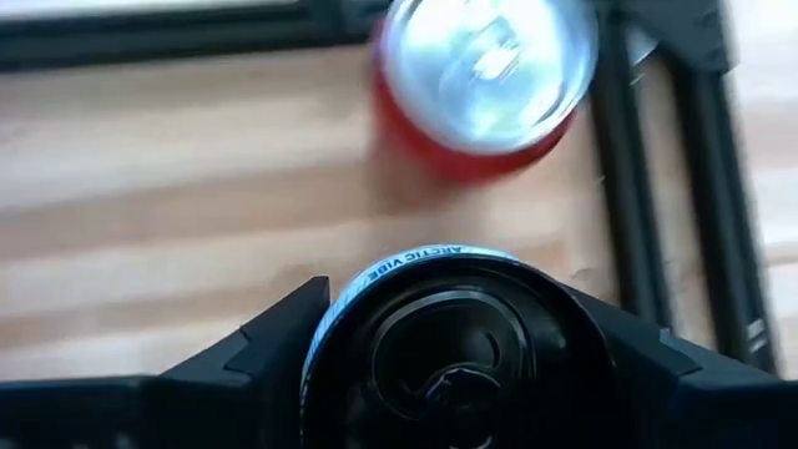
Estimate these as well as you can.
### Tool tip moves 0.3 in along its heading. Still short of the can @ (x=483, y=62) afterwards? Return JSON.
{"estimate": true}

